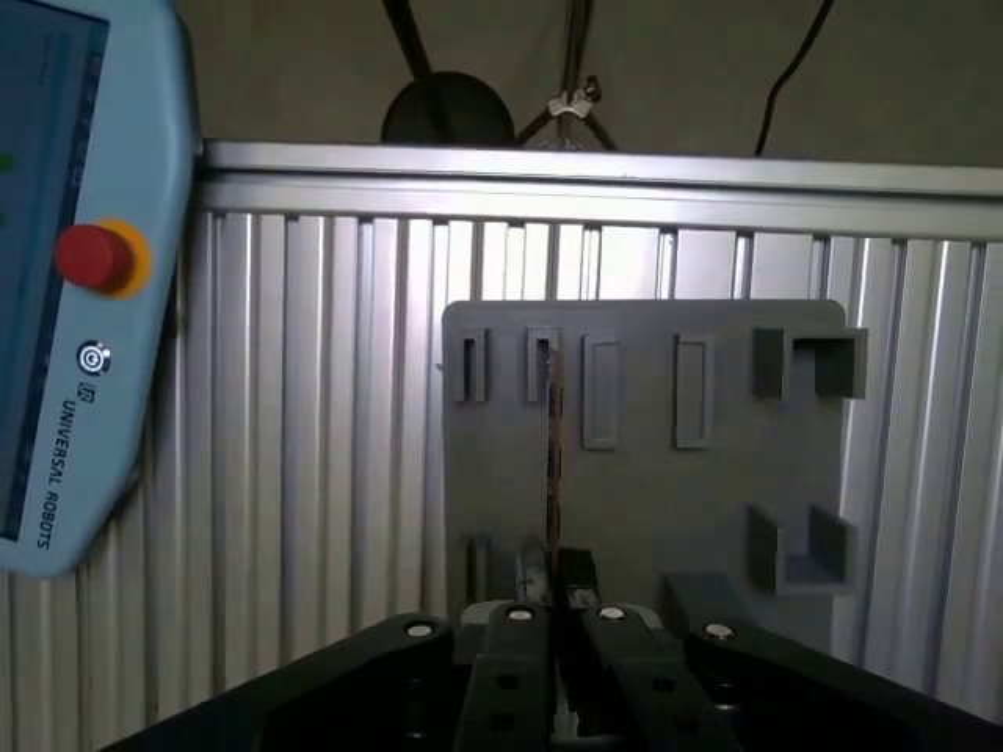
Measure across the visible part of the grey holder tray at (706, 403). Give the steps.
Real size ~ 20.6 cm
Edge pixels: (445, 474), (839, 474)
Size in pixels = 839 - 445 = 394 px
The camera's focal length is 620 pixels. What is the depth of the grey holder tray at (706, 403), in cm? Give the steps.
Distance = focal length * real size / size in pixels = 620 * 20.6 / 394 = 32.4 cm
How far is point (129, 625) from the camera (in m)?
0.350
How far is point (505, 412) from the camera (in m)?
0.323
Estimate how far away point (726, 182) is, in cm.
31.6
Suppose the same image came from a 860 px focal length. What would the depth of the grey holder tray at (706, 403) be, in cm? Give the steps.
Distance = focal length * real size / size in pixels = 860 * 20.6 / 394 = 45.0 cm
